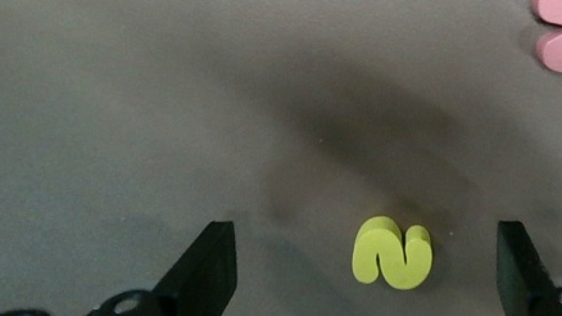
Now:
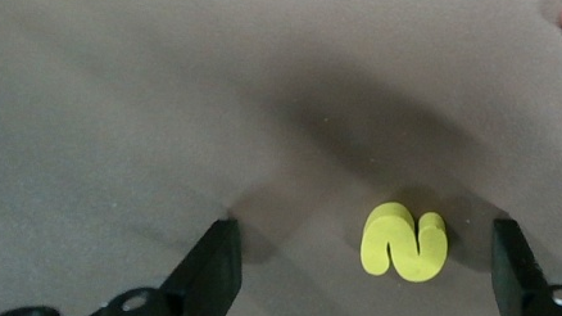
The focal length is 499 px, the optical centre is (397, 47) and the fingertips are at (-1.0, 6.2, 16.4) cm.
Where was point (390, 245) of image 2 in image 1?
[379, 256]
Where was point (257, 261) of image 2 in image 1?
[254, 266]
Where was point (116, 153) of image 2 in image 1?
[113, 152]
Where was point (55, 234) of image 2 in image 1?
[50, 235]
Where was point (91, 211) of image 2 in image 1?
[88, 210]
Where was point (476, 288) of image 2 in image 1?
[460, 296]
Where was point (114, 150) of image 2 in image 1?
[112, 149]
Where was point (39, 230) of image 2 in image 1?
[33, 231]
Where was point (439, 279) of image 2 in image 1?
[424, 287]
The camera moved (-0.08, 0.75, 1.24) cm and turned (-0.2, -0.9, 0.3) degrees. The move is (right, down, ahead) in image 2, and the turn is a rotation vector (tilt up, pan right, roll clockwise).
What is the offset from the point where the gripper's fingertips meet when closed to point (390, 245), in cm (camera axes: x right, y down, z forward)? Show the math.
Match in image 1: (379, 256)
Lens distortion: small
With the camera's turn undone = (379, 256) rotated by (0.2, 0.9, -0.3) degrees = (388, 254)
Shift in y = 254 - 245 = 9 px, too small to triangulate
Depth ≈ 14.4 cm
Right of the camera = (x - centre x) · depth / focal length = (390 - 397) · 14.4 / 499 = -0.2 cm
Down from the camera = (y - centre y) · depth / focal length = (245 - 47) · 14.4 / 499 = 5.7 cm
From the fingertips = (right, down, depth) - fingertips = (-0.2, 5.7, 14.4) - (-1.0, 6.2, 16.4) = (0.8, -0.5, -2.0) cm
Between the fingers? yes
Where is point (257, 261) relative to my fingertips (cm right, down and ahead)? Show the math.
Match in image 1: (254, 266)
Lens distortion: small
With the camera's turn undone = (254, 266) rotated by (0.2, 0.9, -0.3) degrees = (264, 264)
Shift in x = 264 - 257 = 7 px, too small to triangulate
Depth ≈ 15.2 cm
Right of the camera = (x - centre x) · depth / focal length = (257 - 397) · 15.2 / 499 = -4.3 cm
Down from the camera = (y - centre y) · depth / focal length = (261 - 47) · 15.2 / 499 = 6.5 cm
From the fingertips = (right, down, depth) - fingertips = (-4.3, 6.5, 15.2) - (-1.0, 6.2, 16.4) = (-3.3, 0.3, -1.2) cm
Between the fingers? maybe
